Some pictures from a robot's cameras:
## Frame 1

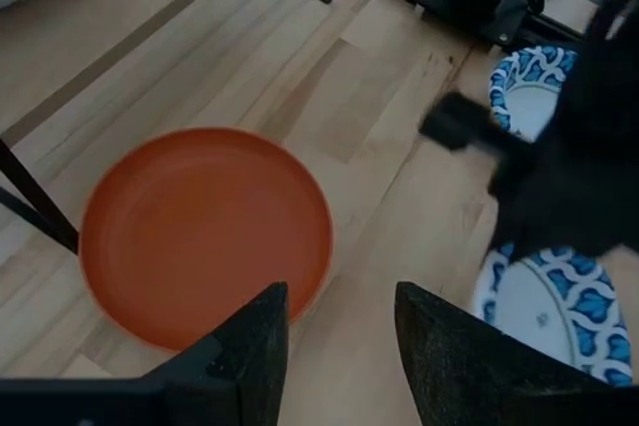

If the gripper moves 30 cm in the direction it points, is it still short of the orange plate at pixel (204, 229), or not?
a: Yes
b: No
b

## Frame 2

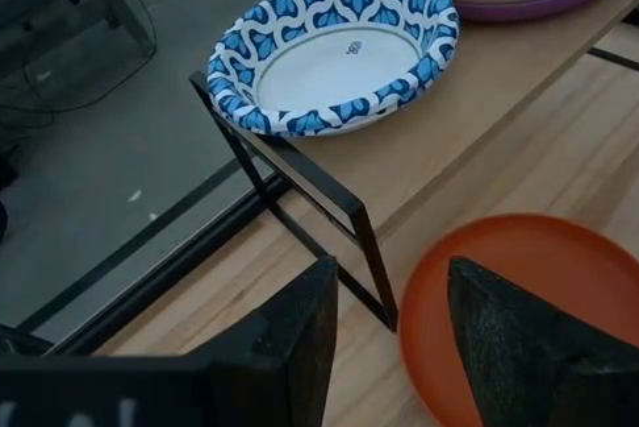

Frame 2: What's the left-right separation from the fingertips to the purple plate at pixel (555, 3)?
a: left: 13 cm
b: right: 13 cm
b

